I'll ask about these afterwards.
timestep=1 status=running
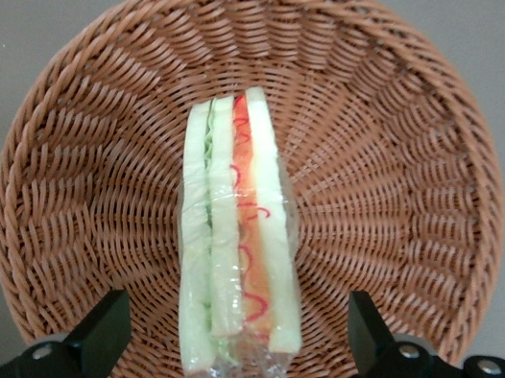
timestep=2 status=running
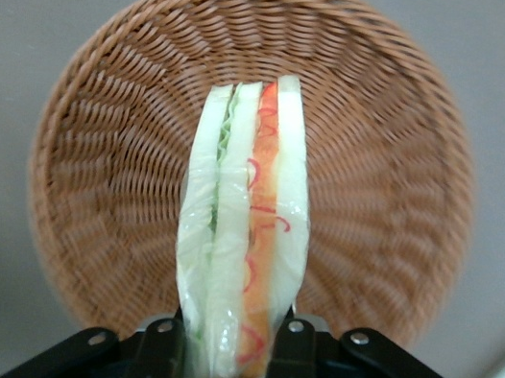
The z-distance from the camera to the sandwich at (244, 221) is 14.0 centimetres.
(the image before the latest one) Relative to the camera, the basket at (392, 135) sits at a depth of 24.2 centimetres.
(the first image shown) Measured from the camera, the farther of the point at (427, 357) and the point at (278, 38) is the point at (278, 38).
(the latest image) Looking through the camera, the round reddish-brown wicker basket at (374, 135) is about 27.2 centimetres away.
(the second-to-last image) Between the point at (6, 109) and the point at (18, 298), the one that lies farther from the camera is the point at (6, 109).
